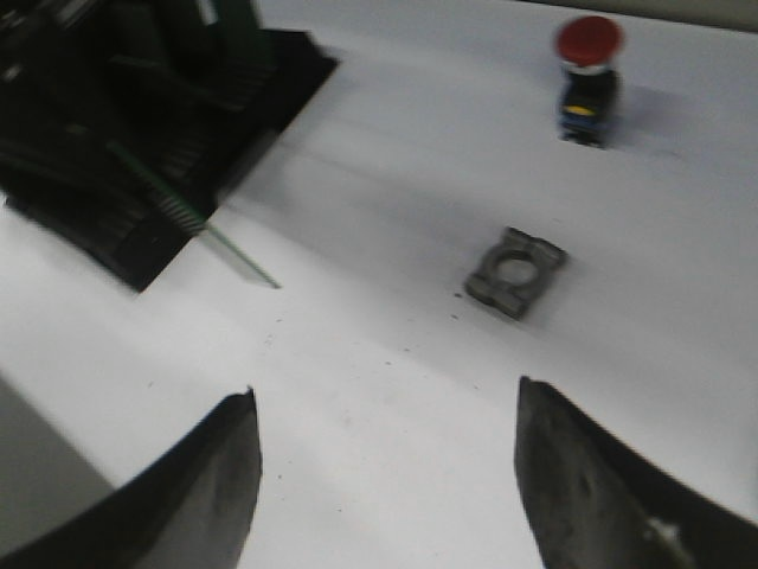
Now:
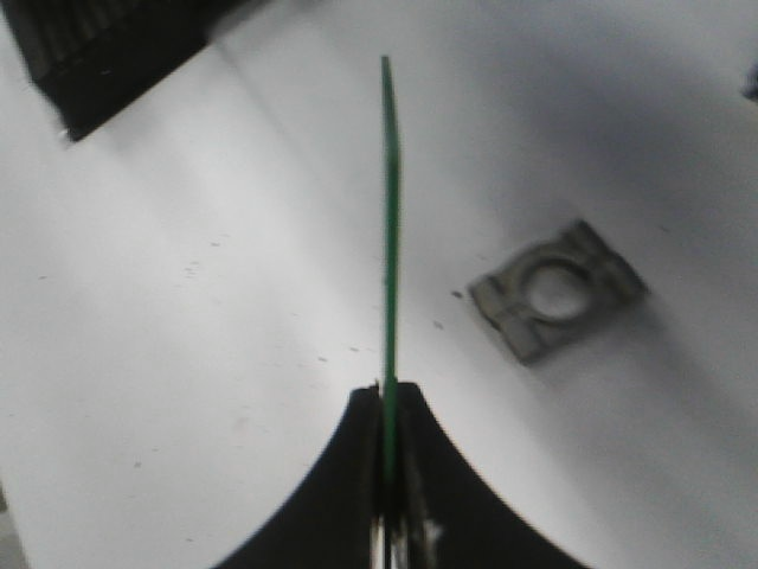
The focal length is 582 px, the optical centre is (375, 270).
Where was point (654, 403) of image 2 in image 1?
[596, 311]
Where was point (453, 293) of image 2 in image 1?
[455, 295]
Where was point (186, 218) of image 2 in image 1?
[250, 314]
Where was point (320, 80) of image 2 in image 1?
[313, 202]
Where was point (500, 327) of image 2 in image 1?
[493, 300]
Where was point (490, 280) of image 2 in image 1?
[475, 275]
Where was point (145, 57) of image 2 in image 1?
[181, 221]
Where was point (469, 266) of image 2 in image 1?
[458, 277]
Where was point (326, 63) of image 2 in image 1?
[313, 192]
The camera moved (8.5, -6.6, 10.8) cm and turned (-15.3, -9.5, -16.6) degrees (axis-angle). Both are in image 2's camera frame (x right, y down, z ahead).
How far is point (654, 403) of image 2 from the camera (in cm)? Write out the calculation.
In image 1: (596, 311)
Lens distortion: small
With the camera's turn undone = (596, 311) rotated by (15.3, 9.5, 16.6) degrees = (715, 235)
Disparity in y = 235 - 403 = -168 px
Pixels from centre = 235 - 270 = -35 px
Depth = (focal length * move down - pixels from centre * move ahead) / disparity = (582 * (-6.6) - (-35) * 10.8) / (-168) = (-3841.2 - (-378)) / (-168) = -3463.2 / (-168) = 20.6 cm
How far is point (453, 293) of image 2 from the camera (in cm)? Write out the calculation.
In image 1: (455, 295)
Lens distortion: small
With the camera's turn undone = (455, 295) rotated by (15.3, 9.5, 16.6) degrees = (570, 175)
Disparity in y = 175 - 293 = -118 px
Pixels from centre = 175 - 270 = -95 px
Depth = (focal length * move down - pixels from centre * move ahead) / disparity = (582 * (-6.6) - (-95) * 10.8) / (-118) = (-3841.2 - (-1026)) / (-118) = -2815.2 / (-118) = 23.9 cm
